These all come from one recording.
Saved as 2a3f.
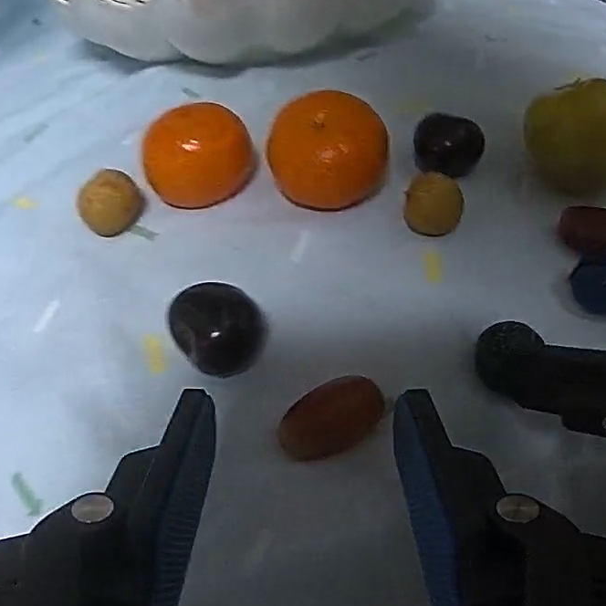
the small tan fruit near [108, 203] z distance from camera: 20.8 cm
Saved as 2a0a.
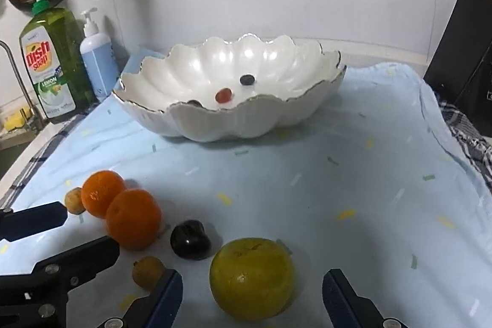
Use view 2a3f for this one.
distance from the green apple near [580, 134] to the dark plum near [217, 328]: 14.7 cm
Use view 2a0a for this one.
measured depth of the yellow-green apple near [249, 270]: 12.7 cm
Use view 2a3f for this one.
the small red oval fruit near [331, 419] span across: 1.9 cm
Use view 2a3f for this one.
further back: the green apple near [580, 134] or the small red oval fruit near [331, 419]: the green apple
